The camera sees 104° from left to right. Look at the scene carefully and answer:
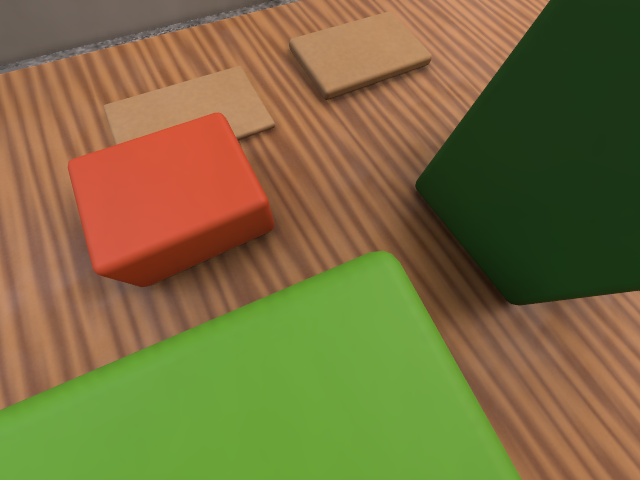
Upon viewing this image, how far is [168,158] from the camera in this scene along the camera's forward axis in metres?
0.170

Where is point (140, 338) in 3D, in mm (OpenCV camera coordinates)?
(-126, 69, 176)

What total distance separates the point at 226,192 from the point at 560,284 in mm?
216

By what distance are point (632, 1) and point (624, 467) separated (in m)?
0.265

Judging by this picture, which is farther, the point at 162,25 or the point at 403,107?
the point at 162,25

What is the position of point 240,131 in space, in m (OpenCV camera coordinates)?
(-0.075, -0.102, 0.236)

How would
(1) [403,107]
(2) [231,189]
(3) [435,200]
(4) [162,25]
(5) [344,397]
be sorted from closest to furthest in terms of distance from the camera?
1. (5) [344,397]
2. (2) [231,189]
3. (3) [435,200]
4. (1) [403,107]
5. (4) [162,25]

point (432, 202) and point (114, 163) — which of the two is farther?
point (432, 202)

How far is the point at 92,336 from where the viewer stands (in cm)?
17.5

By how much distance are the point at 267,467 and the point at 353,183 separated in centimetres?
20.6

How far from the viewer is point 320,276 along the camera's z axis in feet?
0.265

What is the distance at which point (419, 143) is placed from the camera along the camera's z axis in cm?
25.2

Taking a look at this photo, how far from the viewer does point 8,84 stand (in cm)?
24.7

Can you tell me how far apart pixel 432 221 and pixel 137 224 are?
22.2cm

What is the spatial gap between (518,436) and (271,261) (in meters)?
0.211

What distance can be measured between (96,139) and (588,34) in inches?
13.30

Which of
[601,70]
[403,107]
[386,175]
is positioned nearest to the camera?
[601,70]

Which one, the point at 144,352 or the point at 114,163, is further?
the point at 114,163

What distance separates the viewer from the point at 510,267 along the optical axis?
178 mm

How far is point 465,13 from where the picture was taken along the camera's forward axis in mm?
334

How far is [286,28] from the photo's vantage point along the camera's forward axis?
0.988 ft

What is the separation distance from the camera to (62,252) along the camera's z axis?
19.3 cm

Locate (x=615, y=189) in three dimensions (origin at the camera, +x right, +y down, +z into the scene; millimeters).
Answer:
(130, -22, 110)
